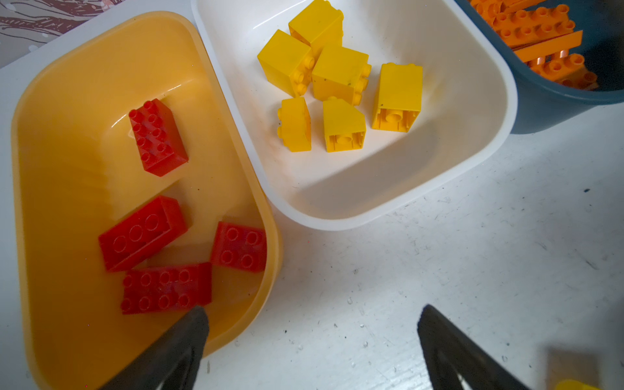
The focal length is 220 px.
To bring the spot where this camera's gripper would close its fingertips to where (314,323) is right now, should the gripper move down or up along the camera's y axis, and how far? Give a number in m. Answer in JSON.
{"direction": "down", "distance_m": 0.047}

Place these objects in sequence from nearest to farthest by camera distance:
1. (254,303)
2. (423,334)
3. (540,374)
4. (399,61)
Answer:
(423,334) < (254,303) < (540,374) < (399,61)

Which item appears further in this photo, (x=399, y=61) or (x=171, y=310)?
(x=399, y=61)

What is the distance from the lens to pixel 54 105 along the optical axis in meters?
0.197

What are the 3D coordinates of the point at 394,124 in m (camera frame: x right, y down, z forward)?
(0.072, -0.053, 0.187)

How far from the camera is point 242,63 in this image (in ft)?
0.759

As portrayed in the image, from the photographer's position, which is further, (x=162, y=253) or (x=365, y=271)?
(x=162, y=253)

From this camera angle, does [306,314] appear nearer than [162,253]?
Yes

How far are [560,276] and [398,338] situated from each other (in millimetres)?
124

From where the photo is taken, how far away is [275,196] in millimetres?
129

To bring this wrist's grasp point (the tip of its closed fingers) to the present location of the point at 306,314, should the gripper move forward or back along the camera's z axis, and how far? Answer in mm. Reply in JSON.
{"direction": "forward", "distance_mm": 78}

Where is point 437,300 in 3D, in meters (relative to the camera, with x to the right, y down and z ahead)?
(0.096, 0.077, 0.164)

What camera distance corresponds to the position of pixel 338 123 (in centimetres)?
17.0

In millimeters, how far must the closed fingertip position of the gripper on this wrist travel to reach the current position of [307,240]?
92

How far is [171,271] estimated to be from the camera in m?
0.170

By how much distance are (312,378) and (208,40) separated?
9.78 inches

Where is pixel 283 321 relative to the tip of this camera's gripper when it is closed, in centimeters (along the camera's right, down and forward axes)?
(-2.2, 4.7, 7.9)

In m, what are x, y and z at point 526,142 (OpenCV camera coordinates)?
(0.180, -0.038, 0.182)

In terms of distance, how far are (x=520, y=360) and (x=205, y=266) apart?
238 millimetres

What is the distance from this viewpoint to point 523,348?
0.496 ft

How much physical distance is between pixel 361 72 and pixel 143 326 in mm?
268

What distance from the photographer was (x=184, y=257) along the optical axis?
7.60 inches

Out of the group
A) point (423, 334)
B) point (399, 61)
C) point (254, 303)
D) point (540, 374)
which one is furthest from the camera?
point (399, 61)

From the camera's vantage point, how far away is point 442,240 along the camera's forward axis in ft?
0.569

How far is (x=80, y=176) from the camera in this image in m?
0.197

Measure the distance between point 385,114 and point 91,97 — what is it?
0.280m

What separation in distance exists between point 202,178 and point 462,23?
0.751 feet
